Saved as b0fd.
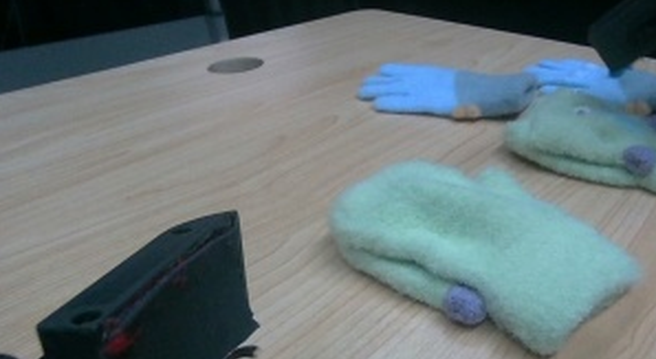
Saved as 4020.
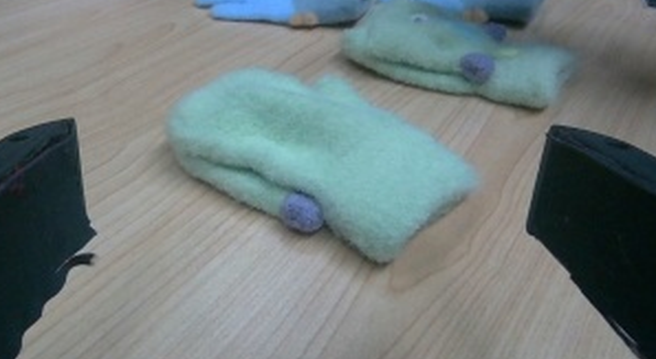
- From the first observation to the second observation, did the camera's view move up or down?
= down
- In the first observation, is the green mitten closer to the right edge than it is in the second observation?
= yes
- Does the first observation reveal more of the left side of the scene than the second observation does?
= yes
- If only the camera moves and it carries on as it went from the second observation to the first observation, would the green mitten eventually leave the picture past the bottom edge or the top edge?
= the bottom edge
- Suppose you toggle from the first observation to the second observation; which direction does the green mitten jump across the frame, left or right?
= left
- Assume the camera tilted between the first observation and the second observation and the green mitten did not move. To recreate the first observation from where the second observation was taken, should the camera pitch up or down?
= up
